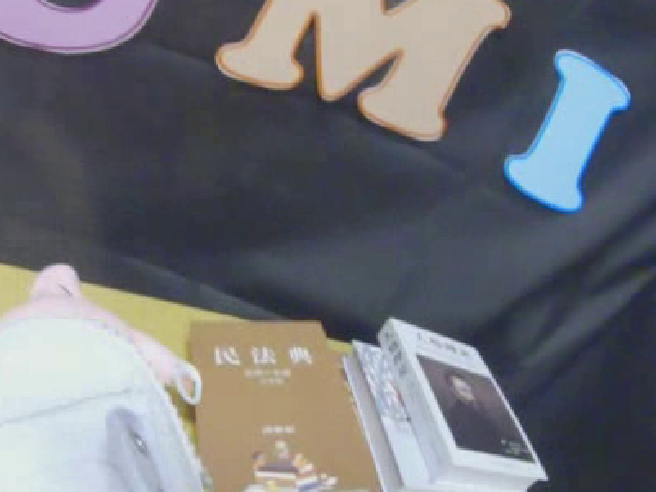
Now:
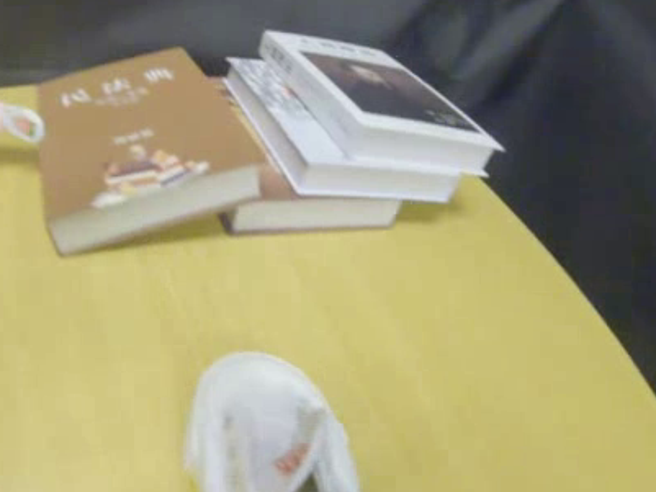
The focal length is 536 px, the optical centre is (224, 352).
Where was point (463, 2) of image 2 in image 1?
[555, 291]
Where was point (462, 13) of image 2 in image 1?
[549, 301]
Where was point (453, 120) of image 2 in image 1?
[518, 448]
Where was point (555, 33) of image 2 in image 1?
[621, 323]
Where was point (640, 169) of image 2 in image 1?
[652, 459]
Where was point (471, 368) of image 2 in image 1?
out of view
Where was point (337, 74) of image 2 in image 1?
[441, 390]
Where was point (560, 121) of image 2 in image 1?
[598, 406]
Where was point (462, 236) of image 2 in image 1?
out of view
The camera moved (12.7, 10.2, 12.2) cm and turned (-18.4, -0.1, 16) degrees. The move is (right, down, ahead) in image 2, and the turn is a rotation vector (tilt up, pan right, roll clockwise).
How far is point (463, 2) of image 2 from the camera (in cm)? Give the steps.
In image 1: (555, 291)
Lens distortion: too large to triangulate
Depth by eye ~ 63.8 cm
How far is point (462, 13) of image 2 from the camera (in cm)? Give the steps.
In image 1: (549, 301)
Lens distortion: too large to triangulate
Depth by eye ~ 66.0 cm
